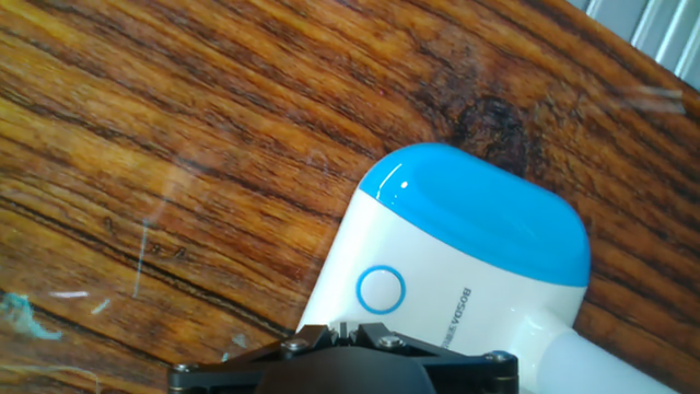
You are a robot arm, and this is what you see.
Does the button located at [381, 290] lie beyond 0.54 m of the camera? no
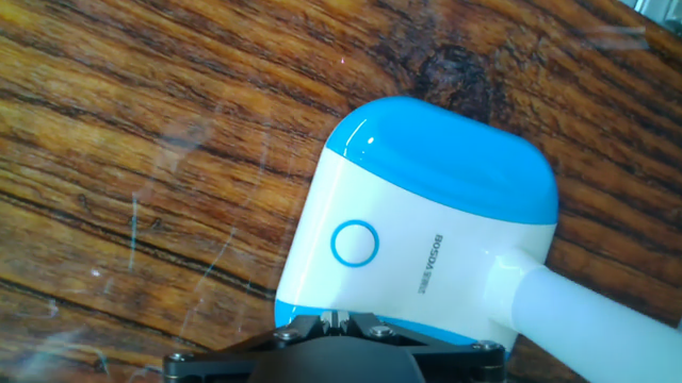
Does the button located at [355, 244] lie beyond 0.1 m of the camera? yes
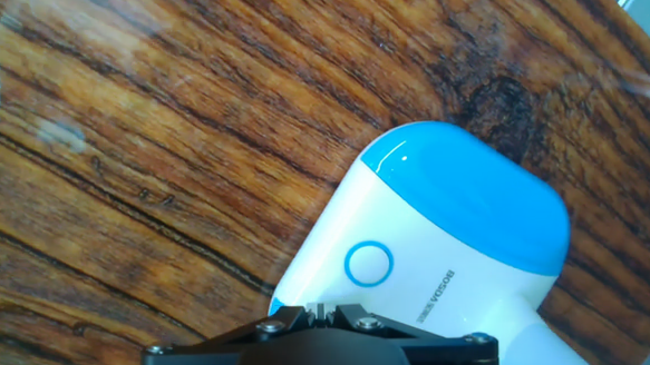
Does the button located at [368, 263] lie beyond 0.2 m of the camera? yes
